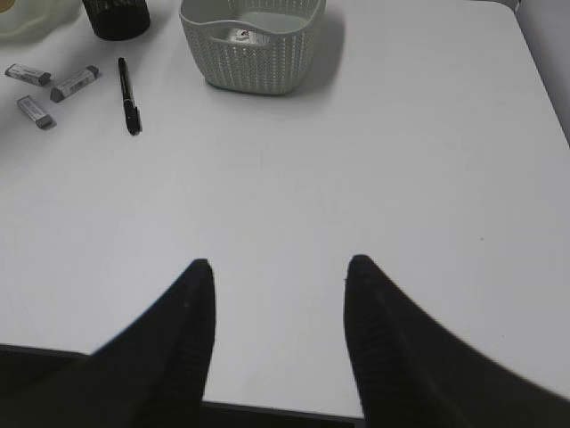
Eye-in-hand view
Input: What tool-frame translation puts the tip on the basket @ (x=252, y=46) (m)?
Output: Seen from the gripper's frame, the fingertips reach the basket @ (x=252, y=46) by moving 0.024 m left, 0.028 m up and 0.377 m forward.
Input: How big is the sideways gap from the hand to the black pen @ (x=131, y=111), and which way (m)?
Output: The TCP must translate sideways to align with the black pen @ (x=131, y=111), by 0.161 m left.
Input: Find the depth of the black pen @ (x=131, y=111). I need it in m.
Output: The camera is separated from the black pen @ (x=131, y=111) by 0.488 m.
